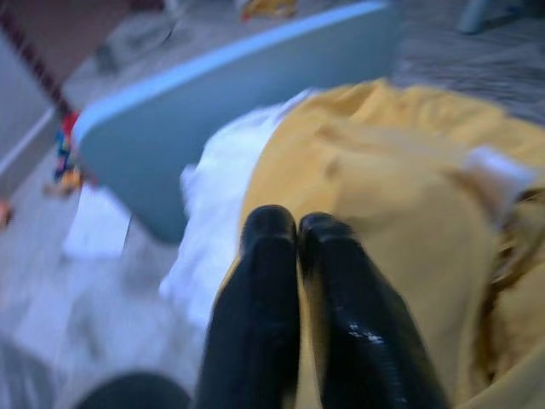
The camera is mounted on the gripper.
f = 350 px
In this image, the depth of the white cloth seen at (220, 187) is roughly thirty centimetres.
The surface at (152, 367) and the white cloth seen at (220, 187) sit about seventy-one centimetres from each other.
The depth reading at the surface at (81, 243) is one hundred one centimetres.
